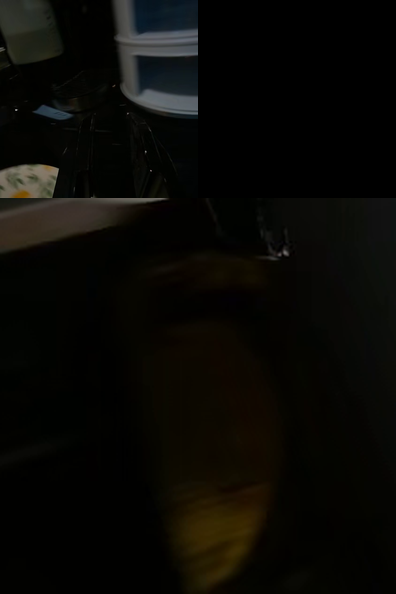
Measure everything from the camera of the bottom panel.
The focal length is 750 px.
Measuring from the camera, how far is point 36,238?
353 mm

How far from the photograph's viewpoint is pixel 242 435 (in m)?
0.361

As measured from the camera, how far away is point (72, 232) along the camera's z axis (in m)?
0.354

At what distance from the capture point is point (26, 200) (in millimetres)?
336

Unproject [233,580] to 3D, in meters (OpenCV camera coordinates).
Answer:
(0.017, 0.084, 0.344)

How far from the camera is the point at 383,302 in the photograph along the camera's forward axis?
0.754 ft

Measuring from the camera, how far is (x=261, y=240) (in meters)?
0.101

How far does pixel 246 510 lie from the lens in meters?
0.354

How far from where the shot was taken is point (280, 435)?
0.363 m

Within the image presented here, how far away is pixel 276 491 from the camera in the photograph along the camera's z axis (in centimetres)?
35.8
